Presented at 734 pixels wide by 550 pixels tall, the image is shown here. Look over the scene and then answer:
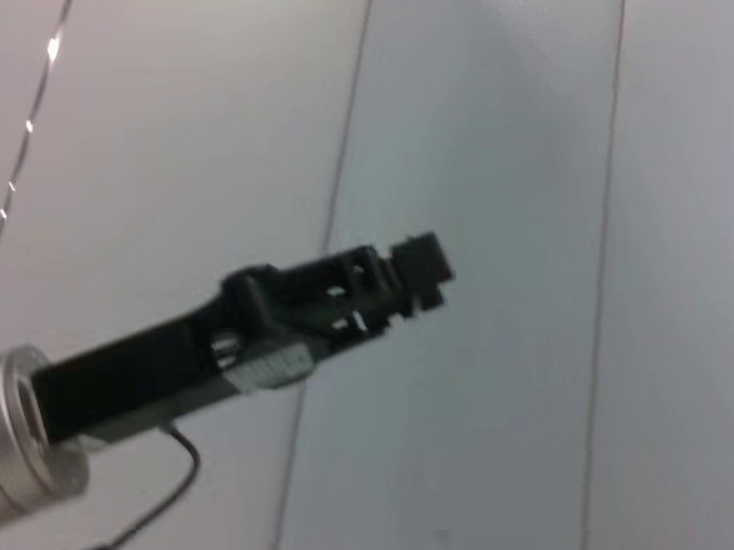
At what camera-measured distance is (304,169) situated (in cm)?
96.2

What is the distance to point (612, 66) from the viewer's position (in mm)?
680

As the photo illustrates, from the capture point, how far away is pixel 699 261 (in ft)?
1.860

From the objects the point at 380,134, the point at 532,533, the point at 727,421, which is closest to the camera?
the point at 727,421

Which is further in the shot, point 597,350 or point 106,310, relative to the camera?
point 106,310

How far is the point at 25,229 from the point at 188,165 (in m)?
0.191

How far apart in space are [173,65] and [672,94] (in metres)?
0.541

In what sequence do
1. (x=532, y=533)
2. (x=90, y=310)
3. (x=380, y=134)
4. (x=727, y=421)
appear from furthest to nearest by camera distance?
(x=380, y=134)
(x=90, y=310)
(x=532, y=533)
(x=727, y=421)

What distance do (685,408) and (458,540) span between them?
23.3 centimetres

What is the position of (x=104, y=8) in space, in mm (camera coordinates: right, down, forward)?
(-284, -289, 834)

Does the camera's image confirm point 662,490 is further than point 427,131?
No

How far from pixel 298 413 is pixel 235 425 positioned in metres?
0.079

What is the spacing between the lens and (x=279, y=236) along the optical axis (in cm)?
92.7

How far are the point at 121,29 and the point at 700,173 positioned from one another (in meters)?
0.616

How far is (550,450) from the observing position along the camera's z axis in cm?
61.1

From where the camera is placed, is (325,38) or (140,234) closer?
(140,234)

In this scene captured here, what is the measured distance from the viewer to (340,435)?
32.49 inches

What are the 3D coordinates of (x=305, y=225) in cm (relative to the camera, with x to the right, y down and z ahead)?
(-7.7, -6.2, 95.3)

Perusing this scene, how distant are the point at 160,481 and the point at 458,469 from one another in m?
0.325

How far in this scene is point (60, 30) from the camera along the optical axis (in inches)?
31.77

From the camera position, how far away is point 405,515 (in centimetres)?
71.5

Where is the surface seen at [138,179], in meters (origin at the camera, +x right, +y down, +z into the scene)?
(-0.248, -0.104, 0.833)

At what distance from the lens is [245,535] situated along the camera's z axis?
0.854 meters
